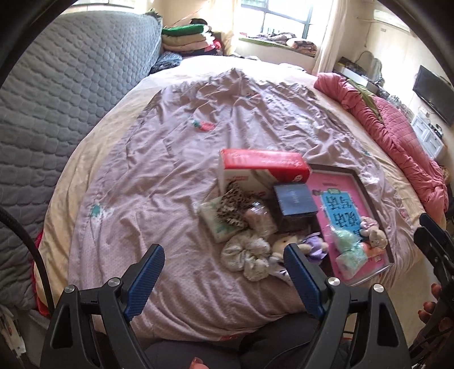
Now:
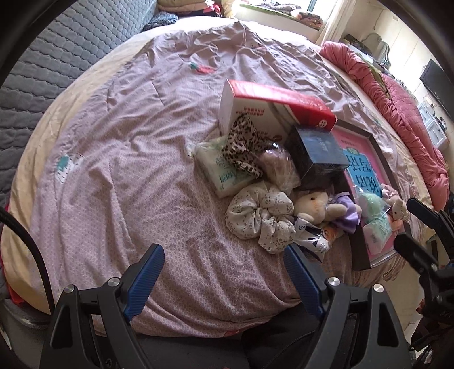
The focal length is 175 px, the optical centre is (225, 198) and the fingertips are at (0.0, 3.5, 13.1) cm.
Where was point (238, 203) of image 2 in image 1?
[229, 247]
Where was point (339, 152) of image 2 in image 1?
[310, 201]
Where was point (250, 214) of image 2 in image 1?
[237, 254]
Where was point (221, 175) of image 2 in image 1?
[217, 228]
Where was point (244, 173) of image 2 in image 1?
[233, 226]
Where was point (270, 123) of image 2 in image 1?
[255, 184]
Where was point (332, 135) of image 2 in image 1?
[307, 186]
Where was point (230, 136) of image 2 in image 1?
[222, 201]
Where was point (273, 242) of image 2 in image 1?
[253, 273]
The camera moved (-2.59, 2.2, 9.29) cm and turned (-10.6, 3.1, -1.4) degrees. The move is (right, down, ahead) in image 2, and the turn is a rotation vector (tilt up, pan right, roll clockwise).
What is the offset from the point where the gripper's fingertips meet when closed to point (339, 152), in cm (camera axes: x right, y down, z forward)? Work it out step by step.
Match in image 1: (310, 201)
Lens distortion: too large to triangulate
Estimated depth ≈ 21.2 cm
Right of the camera ≈ 16.9 cm
Down from the camera ≈ -6.9 cm
Offset = (right, down, depth) - fingertips = (16.9, -6.9, 21.2) - (0.0, 3.5, 13.1) = (16.9, -10.4, 8.1) cm
Between the fingers? no
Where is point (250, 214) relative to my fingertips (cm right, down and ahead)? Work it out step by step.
Match in image 1: (237, 254)
Lens distortion: small
With the camera's turn undone = (237, 254) rotated by (10.6, -3.1, 1.4) degrees = (226, 220)
Parallax in x = 226 - 250 = -24 px
Pixels from centre = 226 - 225 = 1 px
Depth = (focal length · move right - pixels from centre · move ahead) / parallax = (175 · (-2.59) - 1 · 9.29) / (-24) = (-453.25 - 9.29) / (-24) = -462.54 / (-24) = 19.3 cm
Right of the camera = (x - centre x) · depth / focal length = (250 - 225) · 19.3 / 175 = 2.8 cm
Down from the camera = (y - centre y) · depth / focal length = (214 - 198) · 19.3 / 175 = 1.8 cm
Offset = (right, down, depth) - fingertips = (2.8, 1.8, 19.3) - (0.0, 3.5, 13.1) = (2.8, -1.7, 6.2) cm
Between the fingers? no
